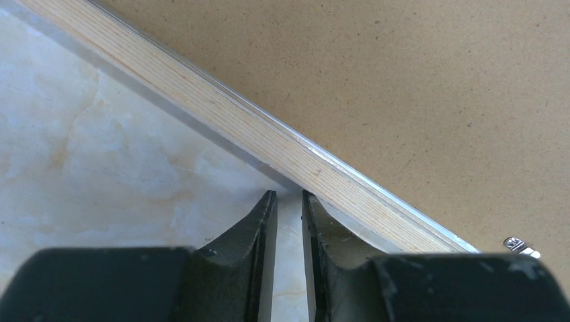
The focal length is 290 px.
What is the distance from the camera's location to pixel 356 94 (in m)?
0.136

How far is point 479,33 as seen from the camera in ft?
0.430

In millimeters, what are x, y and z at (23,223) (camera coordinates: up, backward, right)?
(-32, -146, -135)

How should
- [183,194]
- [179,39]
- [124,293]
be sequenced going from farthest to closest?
[183,194]
[179,39]
[124,293]

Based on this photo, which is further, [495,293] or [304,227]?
[304,227]

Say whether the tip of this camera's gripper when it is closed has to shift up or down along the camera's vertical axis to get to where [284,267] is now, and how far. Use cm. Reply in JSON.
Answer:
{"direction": "down", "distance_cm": 4.1}

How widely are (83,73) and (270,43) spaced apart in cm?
8.7

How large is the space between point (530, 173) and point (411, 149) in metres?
0.067

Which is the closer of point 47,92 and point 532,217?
point 47,92

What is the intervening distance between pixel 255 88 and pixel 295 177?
46mm

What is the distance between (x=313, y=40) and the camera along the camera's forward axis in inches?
5.07

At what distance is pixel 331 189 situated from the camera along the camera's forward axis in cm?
14.1

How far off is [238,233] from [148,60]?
8.9 cm

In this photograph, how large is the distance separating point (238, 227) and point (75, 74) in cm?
10.9

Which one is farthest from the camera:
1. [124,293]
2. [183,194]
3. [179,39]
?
[183,194]

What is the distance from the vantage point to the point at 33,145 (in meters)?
0.137

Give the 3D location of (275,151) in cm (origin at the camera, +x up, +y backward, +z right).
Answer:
(0.4, -13.7, -0.7)

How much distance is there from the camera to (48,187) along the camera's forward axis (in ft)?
0.468

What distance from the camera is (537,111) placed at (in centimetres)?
14.2

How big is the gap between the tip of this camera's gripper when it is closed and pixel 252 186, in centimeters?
2.1

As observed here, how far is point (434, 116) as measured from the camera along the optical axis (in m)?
0.140

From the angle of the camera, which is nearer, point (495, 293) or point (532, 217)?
point (495, 293)

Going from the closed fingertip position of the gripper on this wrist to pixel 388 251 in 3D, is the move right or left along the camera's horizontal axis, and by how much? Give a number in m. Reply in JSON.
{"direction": "right", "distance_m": 0.052}

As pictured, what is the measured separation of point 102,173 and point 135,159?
0.018 metres

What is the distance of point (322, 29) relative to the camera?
0.128 m

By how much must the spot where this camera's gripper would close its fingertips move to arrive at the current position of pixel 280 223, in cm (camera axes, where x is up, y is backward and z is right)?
(-1.5, -0.8, -0.5)

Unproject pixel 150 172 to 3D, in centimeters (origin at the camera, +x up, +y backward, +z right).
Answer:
(-0.6, -14.5, -7.0)
